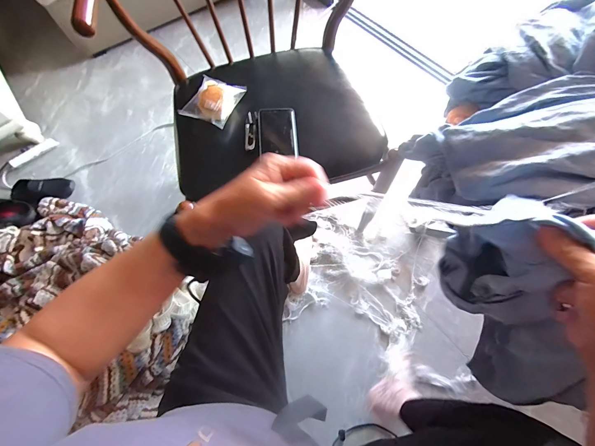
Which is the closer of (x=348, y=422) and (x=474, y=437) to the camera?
(x=474, y=437)

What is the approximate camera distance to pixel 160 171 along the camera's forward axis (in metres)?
1.072

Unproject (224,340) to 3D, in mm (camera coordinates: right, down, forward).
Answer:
(-111, 179, 439)

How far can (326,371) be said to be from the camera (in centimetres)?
78.8

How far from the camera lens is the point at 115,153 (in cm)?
109.9

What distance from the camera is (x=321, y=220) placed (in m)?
0.956

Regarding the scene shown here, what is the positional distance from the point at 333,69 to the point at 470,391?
86.5cm

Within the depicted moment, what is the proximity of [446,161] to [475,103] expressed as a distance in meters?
0.149

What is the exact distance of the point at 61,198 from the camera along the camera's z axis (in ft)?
3.212

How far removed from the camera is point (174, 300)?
798mm

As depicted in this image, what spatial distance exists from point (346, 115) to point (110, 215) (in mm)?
872

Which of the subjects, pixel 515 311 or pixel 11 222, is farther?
pixel 11 222

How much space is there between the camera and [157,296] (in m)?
0.287

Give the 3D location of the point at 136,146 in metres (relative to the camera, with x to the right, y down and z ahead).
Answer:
(-0.629, -0.298, 1.119)

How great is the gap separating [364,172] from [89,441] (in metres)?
0.570

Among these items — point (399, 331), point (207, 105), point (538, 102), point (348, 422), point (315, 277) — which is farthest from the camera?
point (315, 277)

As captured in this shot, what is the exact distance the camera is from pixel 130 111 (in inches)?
45.94

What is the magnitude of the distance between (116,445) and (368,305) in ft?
2.439

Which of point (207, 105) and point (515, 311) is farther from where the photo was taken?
point (207, 105)

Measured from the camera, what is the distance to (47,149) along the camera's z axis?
1072 millimetres

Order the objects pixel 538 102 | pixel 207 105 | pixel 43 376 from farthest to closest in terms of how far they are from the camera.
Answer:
pixel 207 105, pixel 538 102, pixel 43 376

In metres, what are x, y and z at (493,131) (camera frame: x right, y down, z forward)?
(0.259, -0.121, 0.379)

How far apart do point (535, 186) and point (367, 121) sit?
335mm
